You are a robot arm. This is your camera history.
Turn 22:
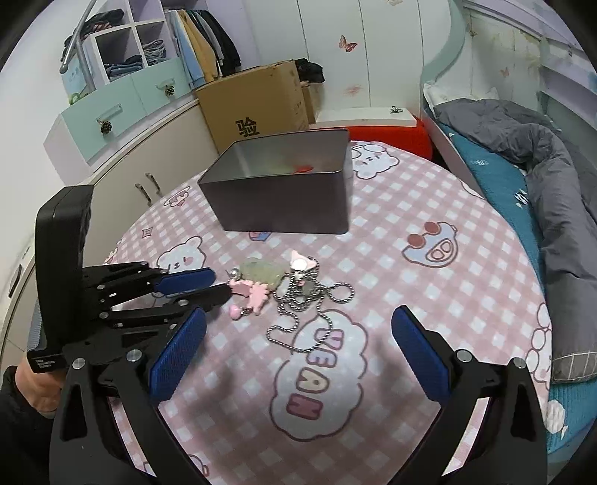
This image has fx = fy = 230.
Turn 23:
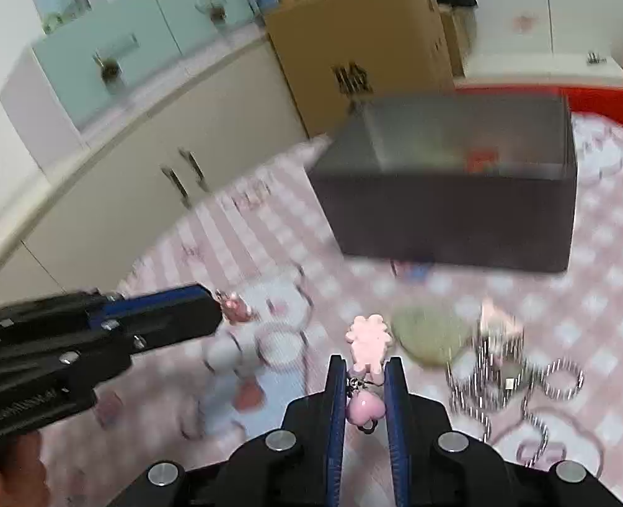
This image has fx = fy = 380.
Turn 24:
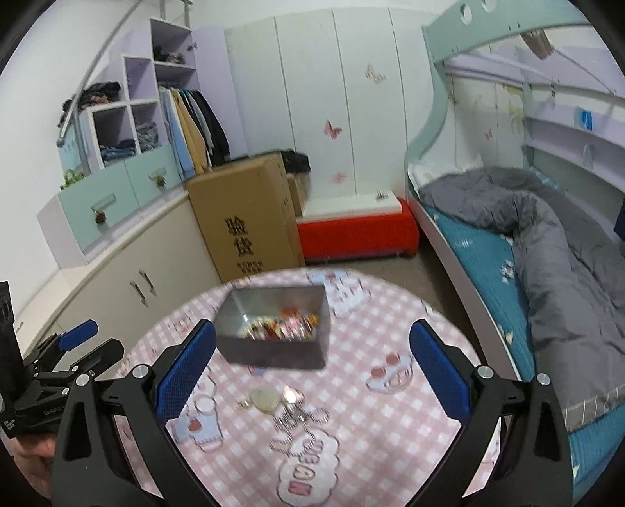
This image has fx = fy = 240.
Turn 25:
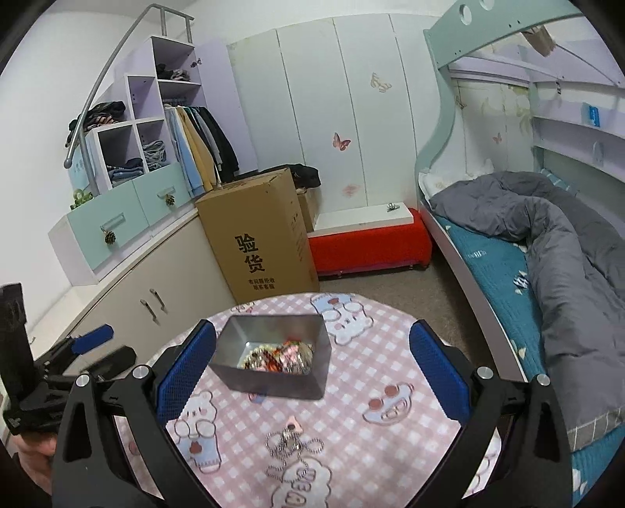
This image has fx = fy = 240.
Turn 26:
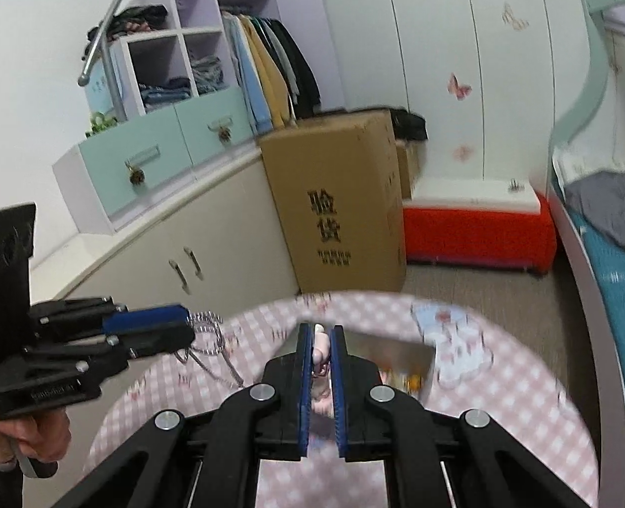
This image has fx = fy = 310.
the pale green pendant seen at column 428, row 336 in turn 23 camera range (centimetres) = 17.9
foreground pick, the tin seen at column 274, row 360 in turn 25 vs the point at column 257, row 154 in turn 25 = tin seen at column 274, row 360 in turn 25
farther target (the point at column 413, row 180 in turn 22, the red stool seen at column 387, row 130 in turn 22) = red stool seen at column 387, row 130 in turn 22
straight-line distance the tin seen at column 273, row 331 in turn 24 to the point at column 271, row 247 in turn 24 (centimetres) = 90.5
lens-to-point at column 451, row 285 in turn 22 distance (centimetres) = 15.5
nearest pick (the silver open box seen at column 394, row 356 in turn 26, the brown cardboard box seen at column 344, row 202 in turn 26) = silver open box
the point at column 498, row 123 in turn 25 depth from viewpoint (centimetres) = 117.6
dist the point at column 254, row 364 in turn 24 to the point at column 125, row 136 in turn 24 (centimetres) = 119.7
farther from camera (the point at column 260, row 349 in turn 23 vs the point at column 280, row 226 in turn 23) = point at column 280, row 226 in turn 23
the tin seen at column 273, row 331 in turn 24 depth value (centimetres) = 33.0
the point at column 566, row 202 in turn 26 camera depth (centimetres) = 98.9
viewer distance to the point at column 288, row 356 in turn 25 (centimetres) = 32.3
